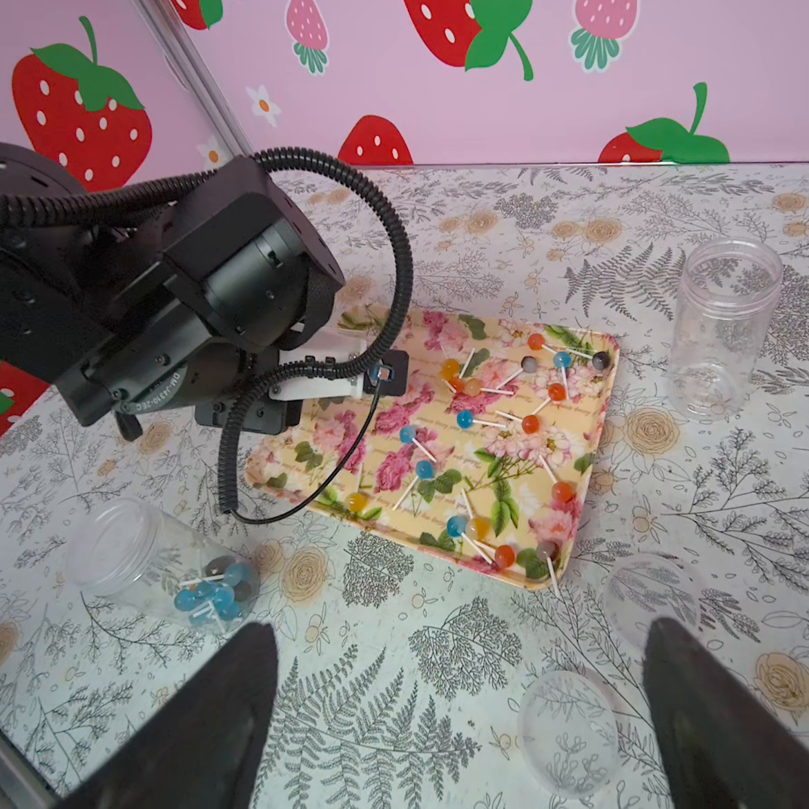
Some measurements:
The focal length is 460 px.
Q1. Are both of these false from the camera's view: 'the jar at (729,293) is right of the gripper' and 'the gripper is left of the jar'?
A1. no

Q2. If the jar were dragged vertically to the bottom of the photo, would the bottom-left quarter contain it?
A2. no

